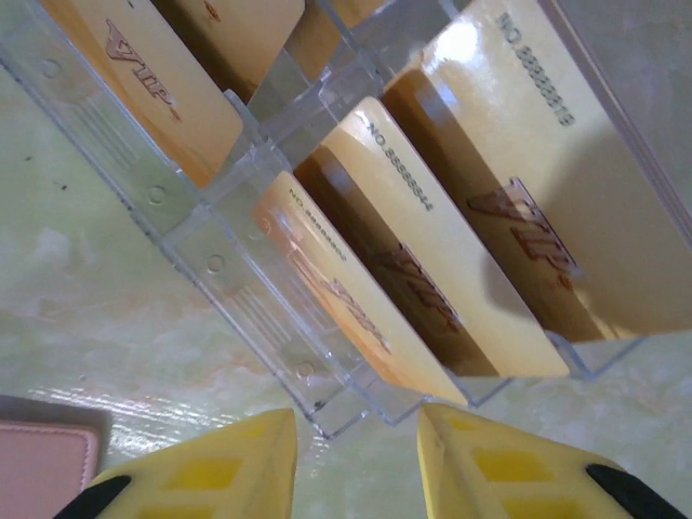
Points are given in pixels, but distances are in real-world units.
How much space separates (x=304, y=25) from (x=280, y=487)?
99 millimetres

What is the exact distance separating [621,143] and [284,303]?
0.459ft

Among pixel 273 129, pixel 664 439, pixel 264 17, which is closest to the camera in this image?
pixel 264 17

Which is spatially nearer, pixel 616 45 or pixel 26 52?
pixel 26 52

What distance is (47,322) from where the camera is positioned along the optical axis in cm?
17.3

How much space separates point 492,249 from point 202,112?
8.9 cm

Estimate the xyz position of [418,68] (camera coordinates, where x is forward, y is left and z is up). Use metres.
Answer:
(0.096, -0.016, 0.044)

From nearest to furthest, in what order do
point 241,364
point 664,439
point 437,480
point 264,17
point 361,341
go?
1. point 437,480
2. point 264,17
3. point 361,341
4. point 241,364
5. point 664,439

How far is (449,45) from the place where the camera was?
8.9cm

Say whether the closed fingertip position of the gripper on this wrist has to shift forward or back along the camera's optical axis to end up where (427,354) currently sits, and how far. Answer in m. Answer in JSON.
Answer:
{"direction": "forward", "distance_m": 0.028}

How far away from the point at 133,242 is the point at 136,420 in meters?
0.077

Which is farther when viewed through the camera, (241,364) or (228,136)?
(241,364)

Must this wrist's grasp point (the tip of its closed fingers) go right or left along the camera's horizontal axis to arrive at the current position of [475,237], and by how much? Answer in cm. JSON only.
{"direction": "right", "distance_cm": 2.8}

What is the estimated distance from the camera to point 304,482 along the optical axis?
0.196 m

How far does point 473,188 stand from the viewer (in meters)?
0.106

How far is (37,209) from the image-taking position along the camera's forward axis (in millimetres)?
169

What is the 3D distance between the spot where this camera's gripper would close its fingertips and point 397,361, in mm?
53

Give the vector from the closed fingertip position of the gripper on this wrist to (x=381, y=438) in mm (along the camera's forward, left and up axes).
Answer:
(107, -14, -48)

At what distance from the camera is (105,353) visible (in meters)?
0.177

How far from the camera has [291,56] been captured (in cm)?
10.8

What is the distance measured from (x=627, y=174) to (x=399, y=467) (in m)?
0.170

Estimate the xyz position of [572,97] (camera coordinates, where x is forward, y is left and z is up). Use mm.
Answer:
(81, -43, 32)

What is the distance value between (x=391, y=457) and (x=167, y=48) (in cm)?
18.9

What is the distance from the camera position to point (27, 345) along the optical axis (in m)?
0.172

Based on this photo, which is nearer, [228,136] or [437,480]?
[437,480]

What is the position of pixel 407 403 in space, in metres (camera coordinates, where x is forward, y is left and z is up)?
(0.201, -0.028, -0.069)

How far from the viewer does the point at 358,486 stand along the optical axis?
0.657 ft
